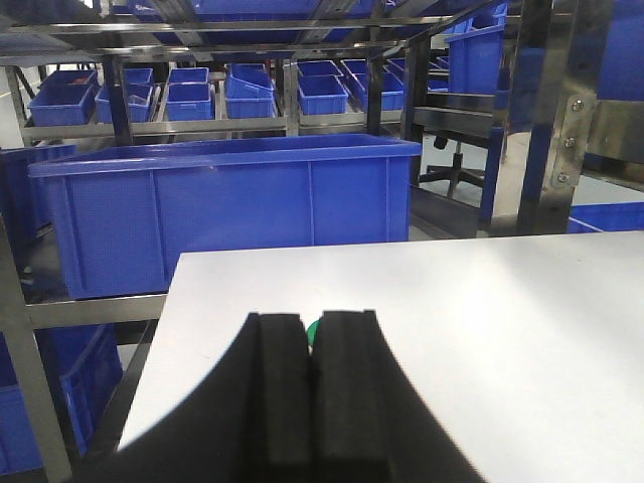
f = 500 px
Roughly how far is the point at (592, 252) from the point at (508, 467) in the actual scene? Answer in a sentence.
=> The distance is about 0.374 meters.
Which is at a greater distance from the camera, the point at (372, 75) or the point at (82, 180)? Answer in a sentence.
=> The point at (372, 75), it's more distant.
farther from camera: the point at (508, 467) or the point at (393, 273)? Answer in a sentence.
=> The more distant is the point at (393, 273).
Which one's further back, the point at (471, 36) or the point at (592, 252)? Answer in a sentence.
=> That's the point at (471, 36).
